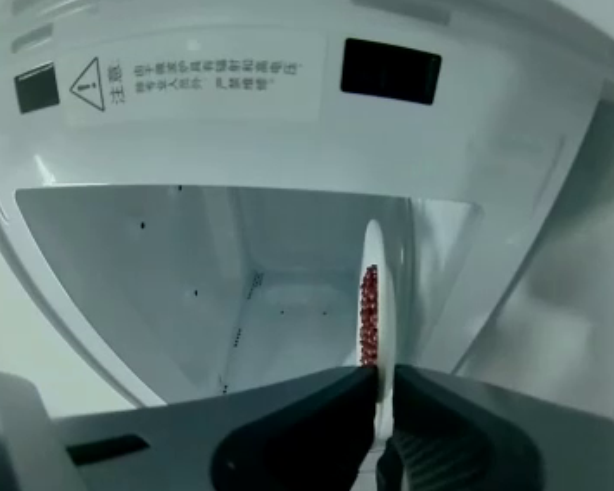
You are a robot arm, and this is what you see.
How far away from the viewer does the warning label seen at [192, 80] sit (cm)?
5.8 cm.
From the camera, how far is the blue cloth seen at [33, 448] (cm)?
No blue cloth visible.
